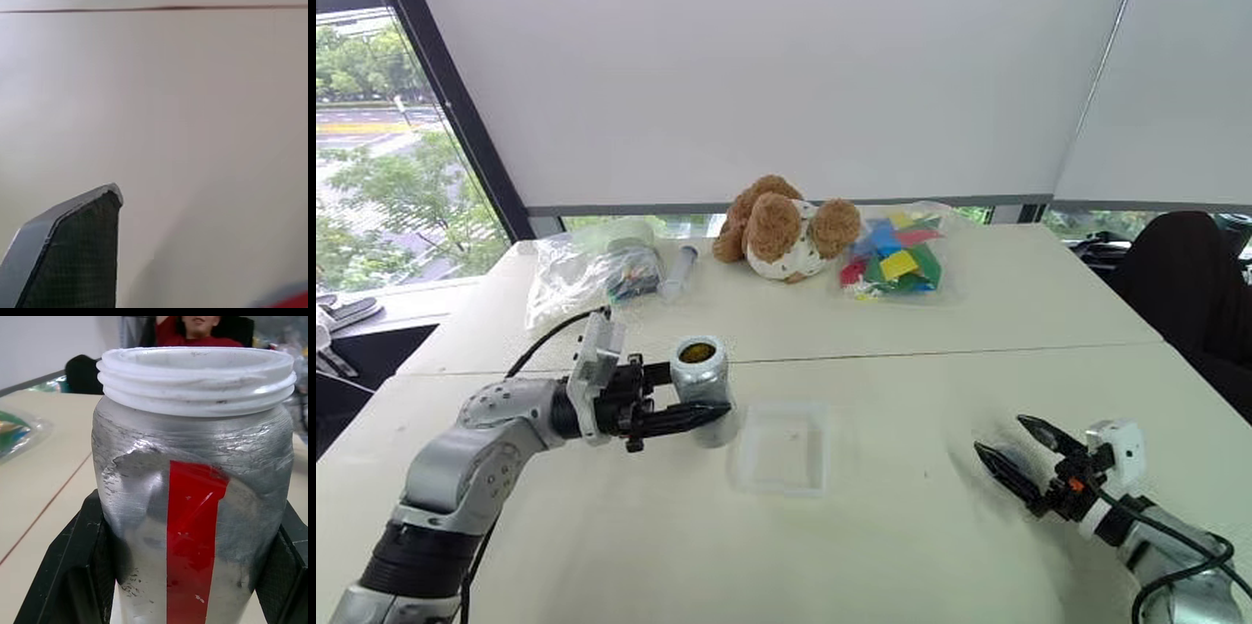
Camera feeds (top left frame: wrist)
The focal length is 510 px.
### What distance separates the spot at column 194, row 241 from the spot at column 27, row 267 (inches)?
2.4

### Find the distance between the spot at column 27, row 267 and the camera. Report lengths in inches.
2.8

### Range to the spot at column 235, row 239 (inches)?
4.9

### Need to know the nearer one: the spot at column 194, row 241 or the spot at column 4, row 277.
spot at column 4, row 277

